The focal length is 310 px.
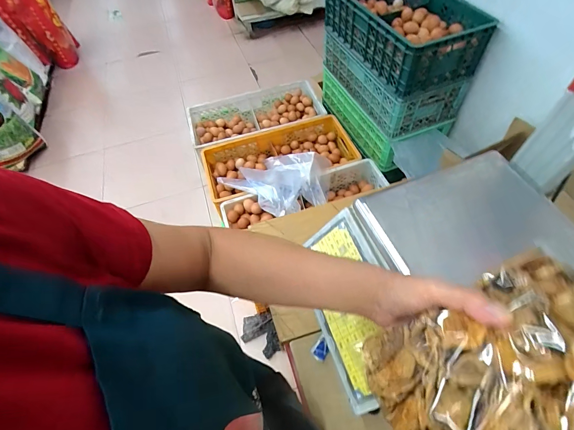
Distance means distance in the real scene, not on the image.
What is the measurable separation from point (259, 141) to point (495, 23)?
0.87m

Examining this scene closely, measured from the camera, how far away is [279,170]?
1263 millimetres

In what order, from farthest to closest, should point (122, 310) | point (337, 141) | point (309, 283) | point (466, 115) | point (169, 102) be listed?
point (169, 102) > point (337, 141) > point (466, 115) > point (309, 283) > point (122, 310)

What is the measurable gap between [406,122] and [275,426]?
1027 mm

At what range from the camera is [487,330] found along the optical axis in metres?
0.24

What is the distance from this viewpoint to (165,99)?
1.69 m

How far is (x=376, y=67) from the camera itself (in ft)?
3.43

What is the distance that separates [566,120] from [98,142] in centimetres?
188.6

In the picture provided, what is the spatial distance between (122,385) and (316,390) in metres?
0.43

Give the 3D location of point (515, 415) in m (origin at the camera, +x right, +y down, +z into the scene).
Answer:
(0.147, 0.130, 0.202)

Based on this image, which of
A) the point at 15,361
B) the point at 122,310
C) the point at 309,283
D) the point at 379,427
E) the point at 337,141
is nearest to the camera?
the point at 15,361

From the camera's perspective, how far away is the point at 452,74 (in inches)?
38.26

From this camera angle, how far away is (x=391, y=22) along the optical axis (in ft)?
3.11

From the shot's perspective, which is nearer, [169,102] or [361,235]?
[361,235]

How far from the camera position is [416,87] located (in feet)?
3.20

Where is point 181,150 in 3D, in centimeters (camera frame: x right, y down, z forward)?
(-59.2, -36.2, 175.2)

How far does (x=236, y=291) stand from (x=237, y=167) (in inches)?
39.83

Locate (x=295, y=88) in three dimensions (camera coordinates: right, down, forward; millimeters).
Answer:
(38, -558, 1386)

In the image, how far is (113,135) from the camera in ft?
5.51

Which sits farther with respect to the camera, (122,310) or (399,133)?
(399,133)

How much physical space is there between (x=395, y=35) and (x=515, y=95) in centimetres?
44.4

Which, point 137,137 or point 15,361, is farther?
point 137,137

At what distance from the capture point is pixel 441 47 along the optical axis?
872 mm
